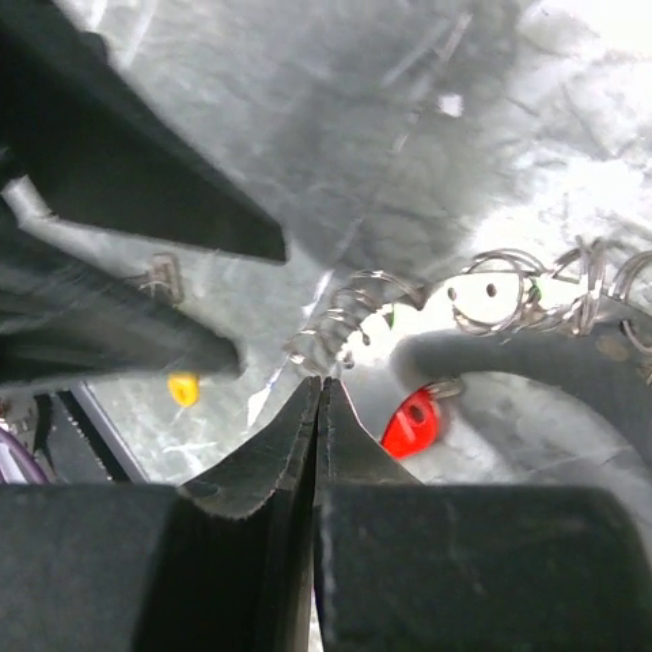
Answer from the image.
Does the red tag appear on the left or right relative to the tool tip?
Right
